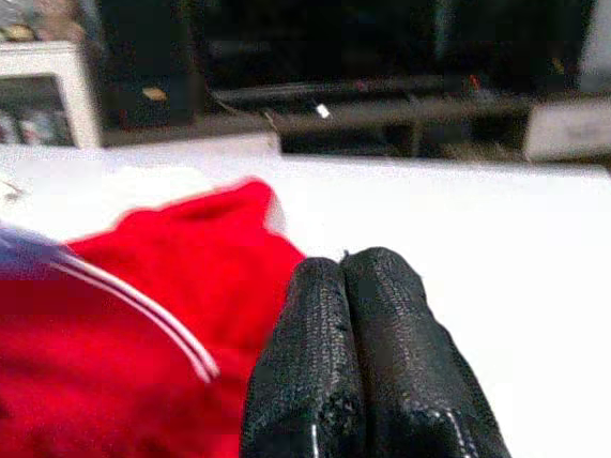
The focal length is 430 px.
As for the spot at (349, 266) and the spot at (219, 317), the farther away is the spot at (219, 317).
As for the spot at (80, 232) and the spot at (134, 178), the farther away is the spot at (134, 178).
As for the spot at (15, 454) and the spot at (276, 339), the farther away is the spot at (15, 454).
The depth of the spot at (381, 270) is 8.4 centimetres.
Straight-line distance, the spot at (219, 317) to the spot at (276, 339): 21.0 centimetres.
